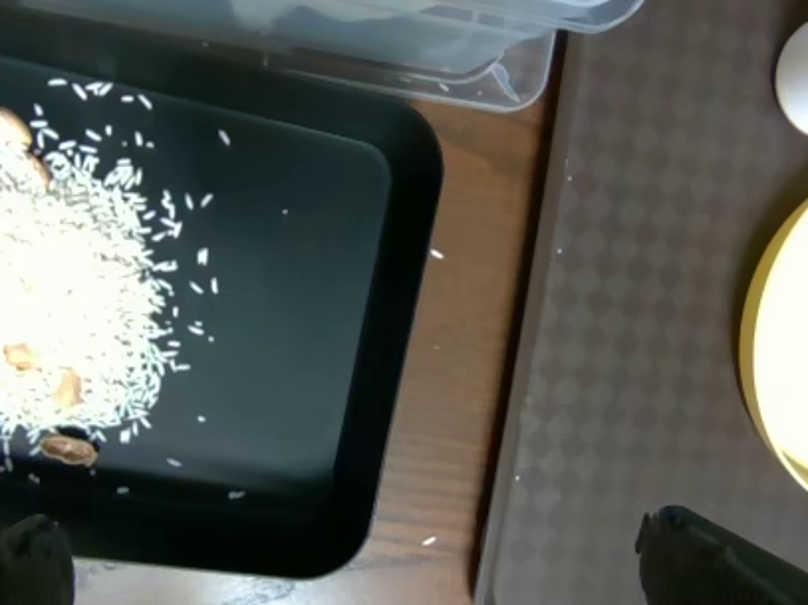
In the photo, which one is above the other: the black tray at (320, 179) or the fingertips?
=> the black tray at (320, 179)
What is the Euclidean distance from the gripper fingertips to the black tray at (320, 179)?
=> 201 millimetres
